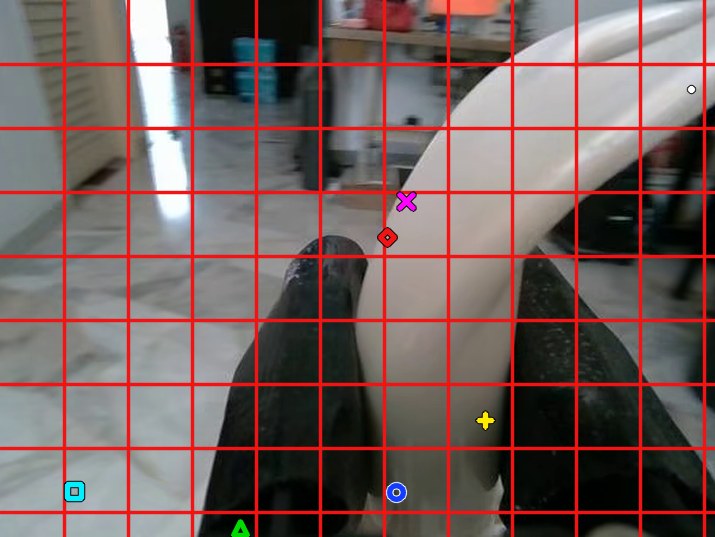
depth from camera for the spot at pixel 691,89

2.4 in.

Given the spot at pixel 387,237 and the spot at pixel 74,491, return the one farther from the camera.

The spot at pixel 74,491.

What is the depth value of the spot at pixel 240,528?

2.5 in.

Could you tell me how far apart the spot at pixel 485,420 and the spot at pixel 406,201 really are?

1.2 in.

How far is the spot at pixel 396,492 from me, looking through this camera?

2.7 in.

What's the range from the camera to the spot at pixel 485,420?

2.5 in.

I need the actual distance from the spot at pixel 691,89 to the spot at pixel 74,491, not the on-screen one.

44.1 in.

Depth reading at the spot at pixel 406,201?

2.5 in.

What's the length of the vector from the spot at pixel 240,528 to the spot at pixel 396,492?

0.9 in.

